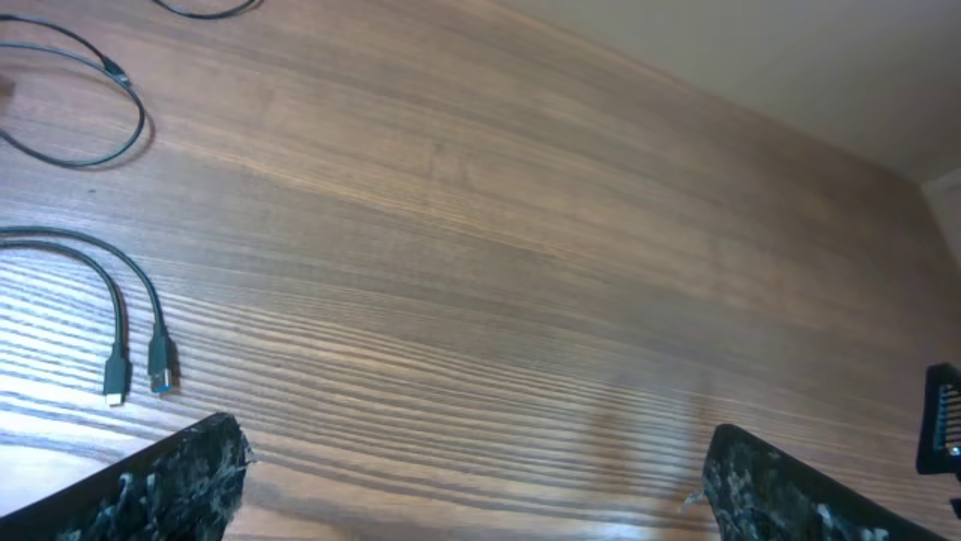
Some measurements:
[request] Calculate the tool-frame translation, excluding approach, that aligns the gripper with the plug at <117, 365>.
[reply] 241 mm to the left, 124 mm down
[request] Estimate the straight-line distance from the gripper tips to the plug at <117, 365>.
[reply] 330 mm
